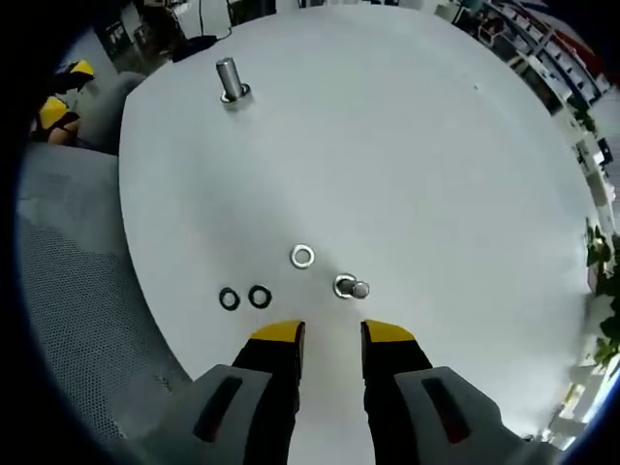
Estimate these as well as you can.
the point at <187, 201> z distance from camera (inches): 7
measured depth of the point at <205, 237> (inches): 6
less depth (the point at <314, 301> vs the point at <213, 94>): point at <314, 301>
